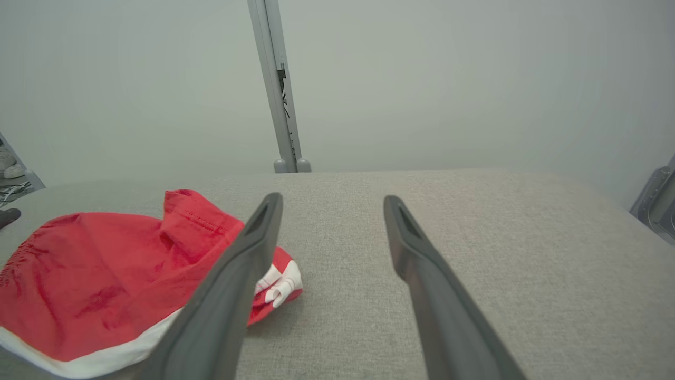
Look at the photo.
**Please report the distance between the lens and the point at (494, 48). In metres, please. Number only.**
0.544

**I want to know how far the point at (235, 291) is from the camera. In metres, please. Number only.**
0.066

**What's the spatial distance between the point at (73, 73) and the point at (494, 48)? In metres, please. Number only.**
1.069

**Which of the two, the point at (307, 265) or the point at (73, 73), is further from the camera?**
point at (73, 73)

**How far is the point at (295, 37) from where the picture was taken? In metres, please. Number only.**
0.578

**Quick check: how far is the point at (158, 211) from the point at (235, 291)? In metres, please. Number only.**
0.379

